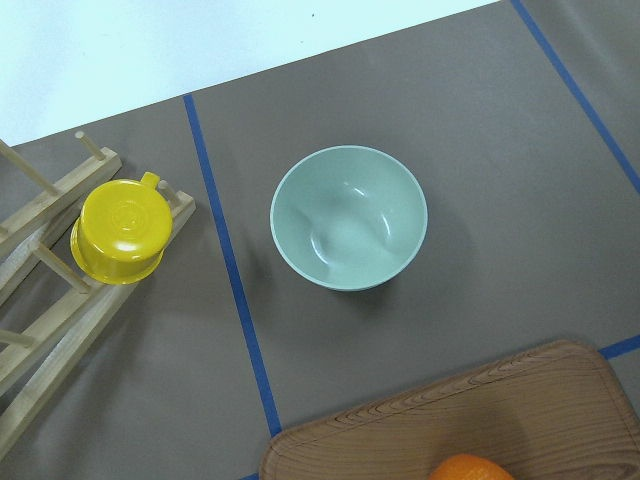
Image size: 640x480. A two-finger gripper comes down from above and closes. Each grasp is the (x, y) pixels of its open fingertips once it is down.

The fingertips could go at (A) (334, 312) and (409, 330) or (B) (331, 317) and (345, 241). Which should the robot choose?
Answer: B

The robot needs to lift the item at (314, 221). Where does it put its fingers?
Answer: [[360, 239], [430, 261]]

